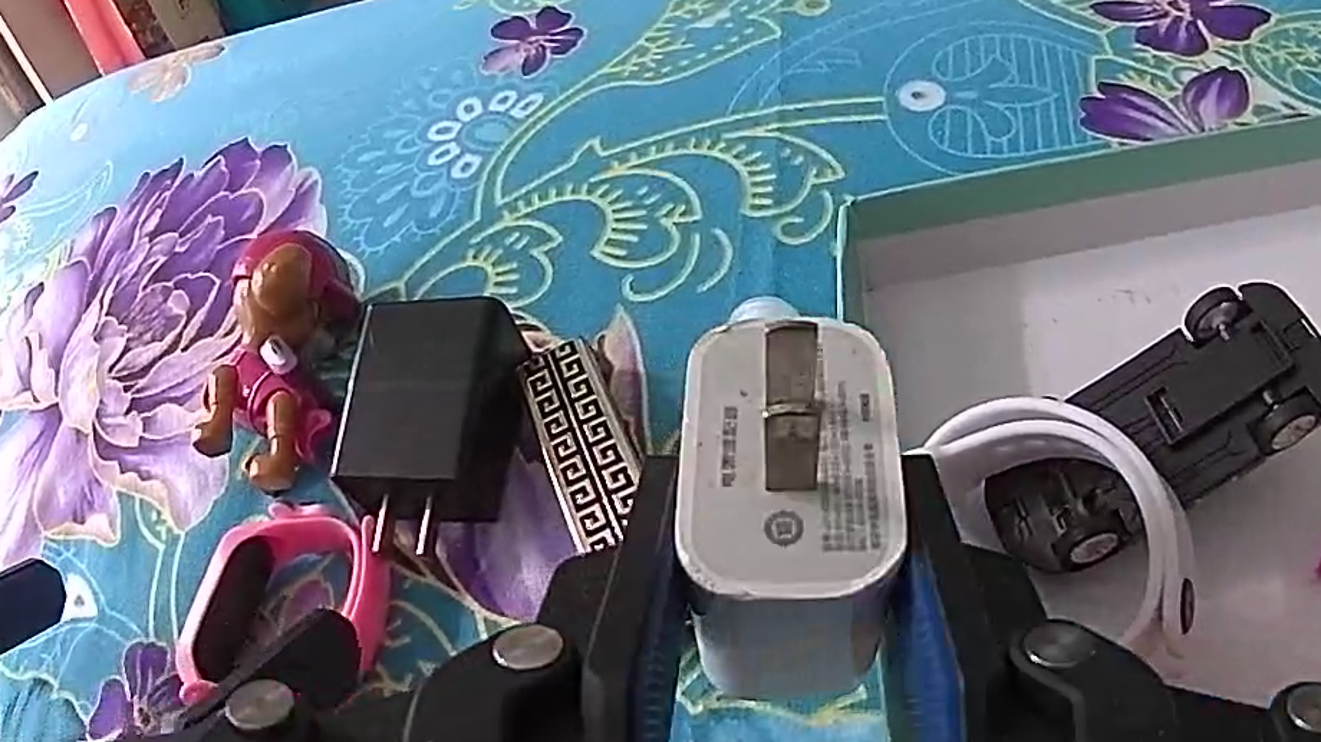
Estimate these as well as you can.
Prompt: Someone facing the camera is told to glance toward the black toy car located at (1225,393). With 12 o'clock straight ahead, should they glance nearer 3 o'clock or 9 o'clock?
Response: 9 o'clock

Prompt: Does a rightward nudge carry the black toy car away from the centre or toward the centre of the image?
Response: Away from the centre

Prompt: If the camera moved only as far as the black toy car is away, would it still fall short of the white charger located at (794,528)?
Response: No

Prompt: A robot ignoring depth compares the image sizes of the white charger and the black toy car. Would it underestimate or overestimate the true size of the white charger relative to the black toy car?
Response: Overestimate

